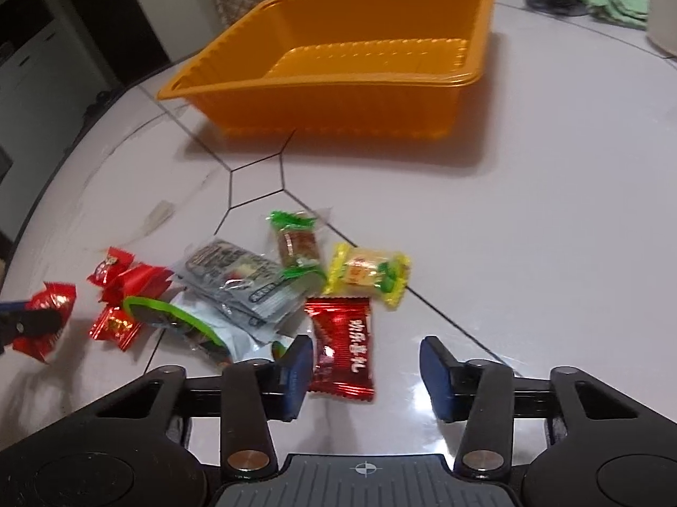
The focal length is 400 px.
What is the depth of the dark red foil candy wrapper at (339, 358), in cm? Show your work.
Physical size ≈ 5.1 cm
Edges: (336, 298), (341, 397)
Size in the image = √((341 − 336)² + (397 − 298)²) = 99 px
Depth = focal length × physical size ÷ size in the image = 400 × 5.1 ÷ 99 = 20.6 cm
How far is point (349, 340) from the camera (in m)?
0.19
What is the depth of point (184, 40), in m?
1.21
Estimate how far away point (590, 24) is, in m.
0.35
